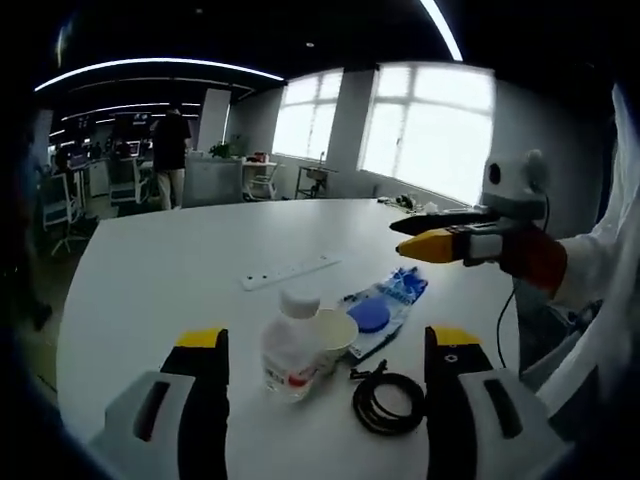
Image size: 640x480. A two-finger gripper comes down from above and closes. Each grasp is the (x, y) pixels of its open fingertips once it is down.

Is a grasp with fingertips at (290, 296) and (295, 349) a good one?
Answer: Yes

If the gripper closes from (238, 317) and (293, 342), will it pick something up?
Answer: No

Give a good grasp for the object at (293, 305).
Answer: [[254, 323], [332, 309]]

